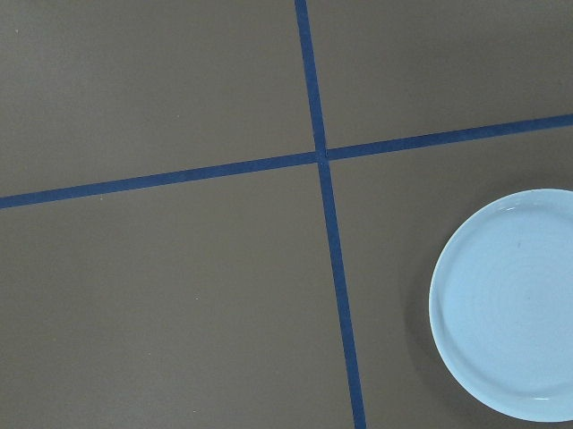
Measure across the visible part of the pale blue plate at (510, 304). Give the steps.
Physical size ≈ 17.6 cm
Edges: (500, 198), (500, 412)
Size in the image = 412 - 198 = 214 px
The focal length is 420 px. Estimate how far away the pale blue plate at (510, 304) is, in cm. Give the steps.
Depth = focal length · physical size / size in the image = 420 · 17.6 / 214 = 34.5 cm
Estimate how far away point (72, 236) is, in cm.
37.9
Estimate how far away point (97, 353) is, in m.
0.377
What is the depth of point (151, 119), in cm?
37.5
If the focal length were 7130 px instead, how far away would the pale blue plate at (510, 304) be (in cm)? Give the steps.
Depth = focal length · physical size / size in the image = 7130 · 17.6 / 214 = 586.4 cm
